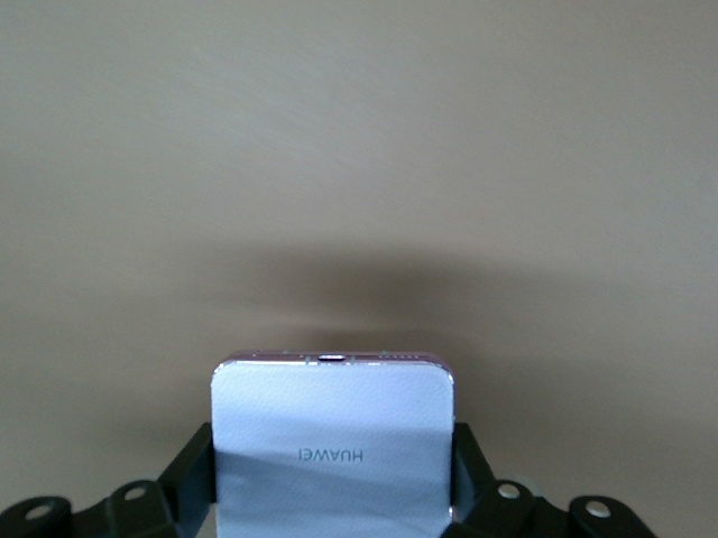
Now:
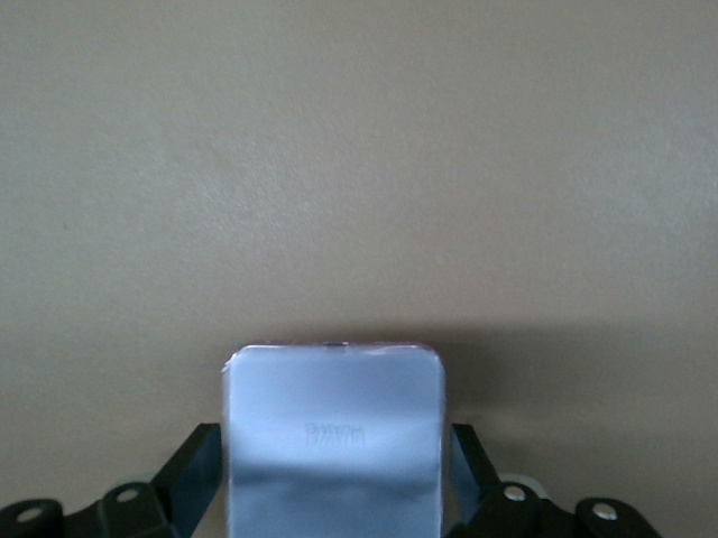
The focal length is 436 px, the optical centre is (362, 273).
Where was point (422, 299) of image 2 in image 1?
out of view
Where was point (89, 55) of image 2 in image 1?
[562, 200]
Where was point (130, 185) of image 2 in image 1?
[563, 302]
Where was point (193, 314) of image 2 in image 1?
[577, 396]
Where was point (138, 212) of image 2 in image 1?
[562, 321]
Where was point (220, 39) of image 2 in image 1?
[660, 210]
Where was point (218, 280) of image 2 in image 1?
[601, 378]
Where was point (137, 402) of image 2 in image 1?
[521, 445]
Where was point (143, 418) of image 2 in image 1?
[522, 455]
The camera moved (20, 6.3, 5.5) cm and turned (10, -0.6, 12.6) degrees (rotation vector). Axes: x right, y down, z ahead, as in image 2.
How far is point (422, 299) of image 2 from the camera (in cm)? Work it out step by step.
In image 1: out of view, so can't triangulate
Depth ≈ 16.8 cm
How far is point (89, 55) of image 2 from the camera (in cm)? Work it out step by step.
In image 1: (562, 200)
Lens distortion: small
Corrected for the turn = (562, 200) rotated by (-10, 0.6, -12.6) degrees = (551, 235)
Parallax in x = 551 - 89 = 462 px
Pixels from centre = 551 - 362 = 189 px
Depth = (focal length · move right - pixels from centre · move ahead) / parallax = (436 · 20 - 189 · 5.5) / 462 = (8720 - 1039.5) / 462 = 7680.5 / 462 = 16.6 cm
